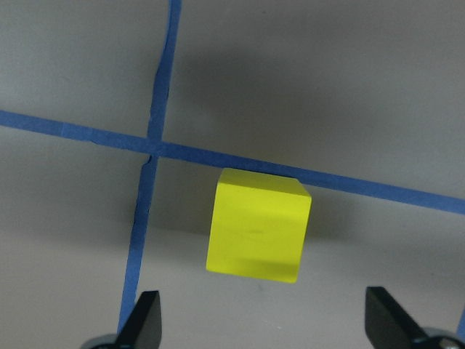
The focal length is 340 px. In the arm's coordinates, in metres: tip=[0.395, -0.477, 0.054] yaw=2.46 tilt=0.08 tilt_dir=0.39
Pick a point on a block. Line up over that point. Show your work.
Block: pixel (259, 225)
Going straight down, the gripper lands at: (259, 286)
Offset right in the image ≈ 0.000 m
Offset up in the image ≈ 0.032 m
Image right, in the arm's axes = (cos(yaw), sin(yaw)) = (cos(2.46), sin(2.46)) = (-0.777, 0.630)
Image up, in the arm's axes = (-sin(yaw), cos(yaw)) = (-0.630, -0.777)
Move = offset right · image right + offset up · image up = 0.000 · (-0.777, 0.630) + 0.032 · (-0.630, -0.777) = (-0.020, -0.025) m
New position = tip + move = (0.395, -0.477) + (-0.020, -0.025) = (0.375, -0.502) m
Length of the move = √((-0.020)² + (-0.025)²) = 0.032 m
Already lined up (within 0.02 m)? 0.032 ≥ 0.02, so no
